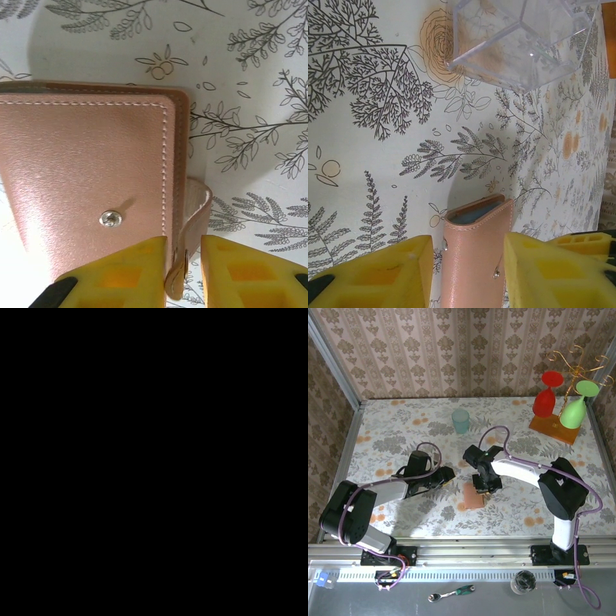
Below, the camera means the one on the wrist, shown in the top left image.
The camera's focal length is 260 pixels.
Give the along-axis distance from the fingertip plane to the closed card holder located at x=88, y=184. 1.4 cm
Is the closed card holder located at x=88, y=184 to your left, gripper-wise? Yes
